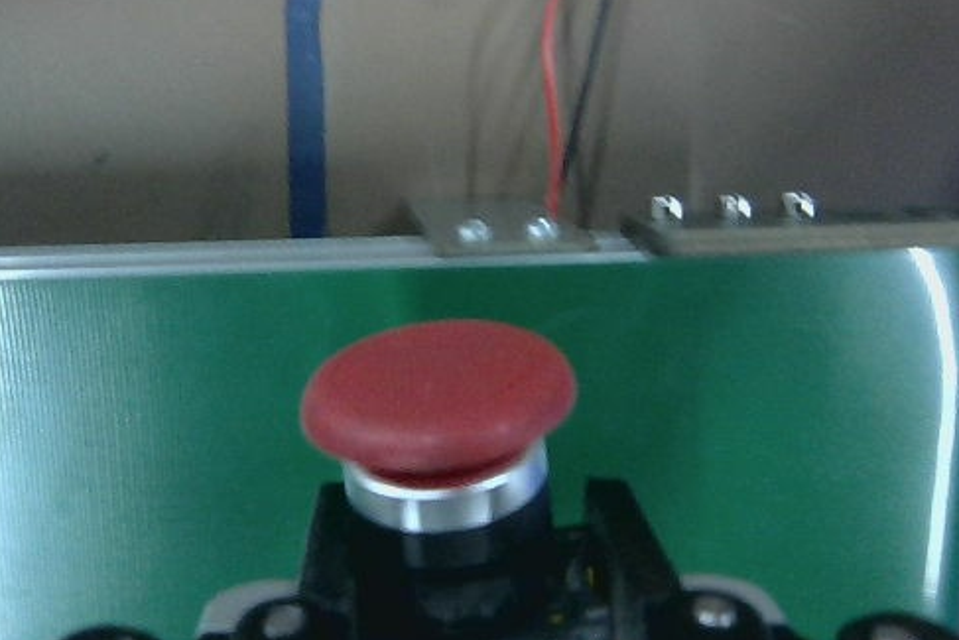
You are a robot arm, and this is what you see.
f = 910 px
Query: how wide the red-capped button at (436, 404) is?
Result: 4.3 cm
